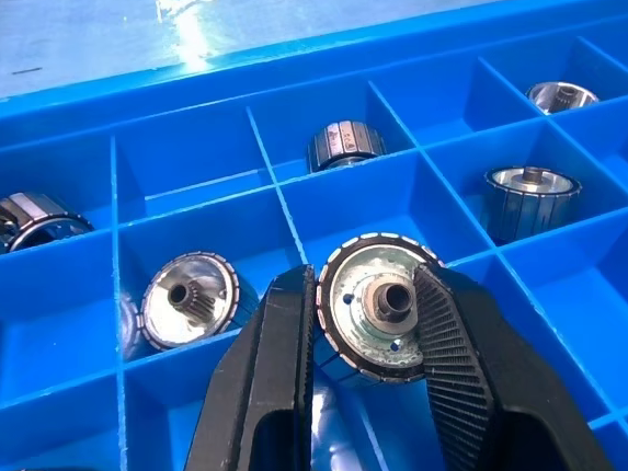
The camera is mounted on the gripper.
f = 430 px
camera depth of the roller located at (373, 306): 10.3cm
the surface at (492, 255) camera distance: 13.1cm
which farther the surface at (224, 175) or the surface at (86, 270): the surface at (224, 175)
the surface at (9, 286) camera range: 14.3cm
the surface at (388, 7)/the surface at (566, 205) farther from lens: the surface at (388, 7)
